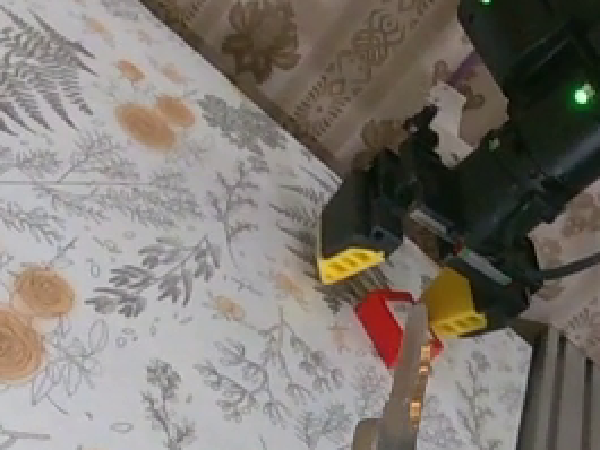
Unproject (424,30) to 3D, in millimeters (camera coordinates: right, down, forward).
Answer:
(95, -147, 665)

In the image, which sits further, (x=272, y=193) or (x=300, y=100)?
(x=300, y=100)

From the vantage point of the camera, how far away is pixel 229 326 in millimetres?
461

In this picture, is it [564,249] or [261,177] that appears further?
[564,249]

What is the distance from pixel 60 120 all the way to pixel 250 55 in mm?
251

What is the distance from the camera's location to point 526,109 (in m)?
0.46

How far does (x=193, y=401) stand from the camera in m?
0.41

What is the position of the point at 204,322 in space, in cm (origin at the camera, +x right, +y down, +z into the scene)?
(-4.7, 4.9, 45.0)

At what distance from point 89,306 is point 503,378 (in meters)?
0.31

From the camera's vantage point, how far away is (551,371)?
0.65 metres

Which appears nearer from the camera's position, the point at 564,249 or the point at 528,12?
the point at 528,12

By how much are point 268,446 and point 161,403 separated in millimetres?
56

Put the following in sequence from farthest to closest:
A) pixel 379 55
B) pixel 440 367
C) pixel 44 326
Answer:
pixel 379 55, pixel 440 367, pixel 44 326

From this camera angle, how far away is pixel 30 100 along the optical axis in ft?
1.62

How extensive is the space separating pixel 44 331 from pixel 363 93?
1.258 ft

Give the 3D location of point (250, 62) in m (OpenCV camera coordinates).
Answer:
(-0.039, -0.132, 0.719)

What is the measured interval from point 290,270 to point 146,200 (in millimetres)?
98

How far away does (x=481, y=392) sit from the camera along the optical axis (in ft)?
1.88

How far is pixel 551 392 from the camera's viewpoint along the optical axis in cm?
62.8

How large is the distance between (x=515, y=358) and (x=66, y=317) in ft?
1.17

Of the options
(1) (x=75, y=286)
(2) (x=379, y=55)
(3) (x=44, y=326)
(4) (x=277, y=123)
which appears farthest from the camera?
(4) (x=277, y=123)

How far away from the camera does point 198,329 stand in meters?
0.44

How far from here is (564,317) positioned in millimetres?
708
